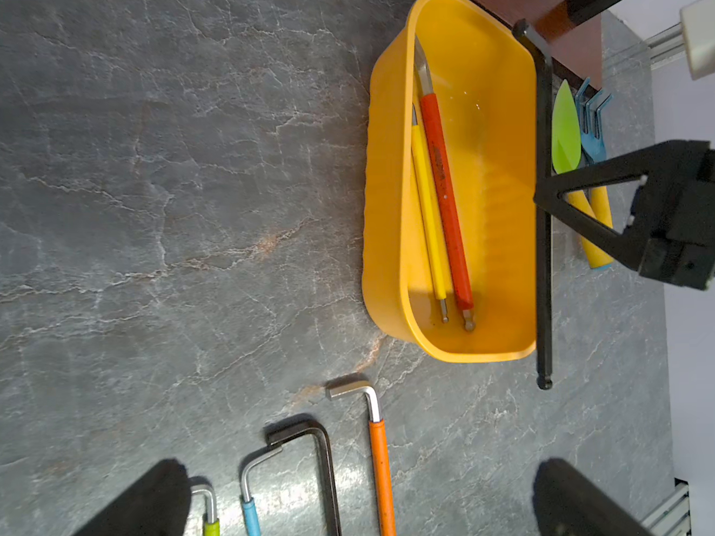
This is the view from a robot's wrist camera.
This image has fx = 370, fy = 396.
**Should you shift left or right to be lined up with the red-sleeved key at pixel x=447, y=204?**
right

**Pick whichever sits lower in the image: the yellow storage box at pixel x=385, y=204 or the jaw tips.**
the jaw tips

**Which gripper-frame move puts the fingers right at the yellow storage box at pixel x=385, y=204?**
2.1 centimeters right, 1.5 centimeters up, 17.5 centimeters forward

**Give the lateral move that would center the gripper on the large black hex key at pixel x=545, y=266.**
12.5 centimeters right

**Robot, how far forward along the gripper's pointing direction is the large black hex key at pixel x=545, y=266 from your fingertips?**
15.3 centimeters

